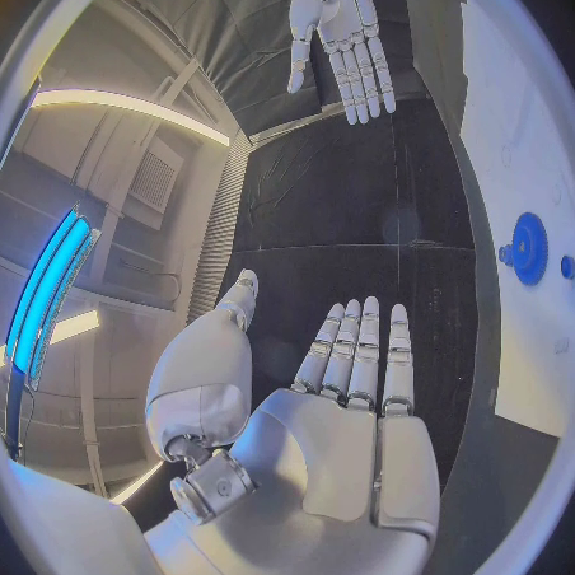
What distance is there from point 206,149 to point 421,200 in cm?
223.8

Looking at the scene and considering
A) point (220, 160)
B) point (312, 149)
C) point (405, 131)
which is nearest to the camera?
point (405, 131)

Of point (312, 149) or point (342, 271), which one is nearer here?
point (342, 271)

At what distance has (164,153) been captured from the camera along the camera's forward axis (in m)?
1.468

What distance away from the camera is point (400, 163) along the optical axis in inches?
26.11

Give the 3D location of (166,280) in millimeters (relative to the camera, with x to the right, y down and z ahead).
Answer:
(-1196, -61, 1458)

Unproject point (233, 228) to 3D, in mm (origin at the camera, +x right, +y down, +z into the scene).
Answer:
(-388, -342, 1183)

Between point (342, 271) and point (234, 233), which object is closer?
point (342, 271)

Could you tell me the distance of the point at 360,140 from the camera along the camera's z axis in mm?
791

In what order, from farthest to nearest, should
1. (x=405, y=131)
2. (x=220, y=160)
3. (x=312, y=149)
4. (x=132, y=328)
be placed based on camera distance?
(x=220, y=160) → (x=132, y=328) → (x=312, y=149) → (x=405, y=131)

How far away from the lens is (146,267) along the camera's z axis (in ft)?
4.587

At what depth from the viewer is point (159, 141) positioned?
4.568 ft

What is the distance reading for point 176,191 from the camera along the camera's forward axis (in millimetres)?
1618

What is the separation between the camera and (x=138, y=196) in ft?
4.187

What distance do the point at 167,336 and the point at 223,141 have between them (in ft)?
5.564

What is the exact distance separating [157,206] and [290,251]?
160.6 cm

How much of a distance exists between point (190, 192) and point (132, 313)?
47.02 inches

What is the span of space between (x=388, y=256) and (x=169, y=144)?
93.16 inches

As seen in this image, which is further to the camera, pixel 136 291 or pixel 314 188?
pixel 136 291

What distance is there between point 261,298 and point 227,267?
367 millimetres

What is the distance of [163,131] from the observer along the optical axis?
1.409 m

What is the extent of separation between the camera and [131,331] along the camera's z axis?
3.944 feet

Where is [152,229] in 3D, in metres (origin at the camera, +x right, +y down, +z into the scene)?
(-1.414, -0.494, 1.447)
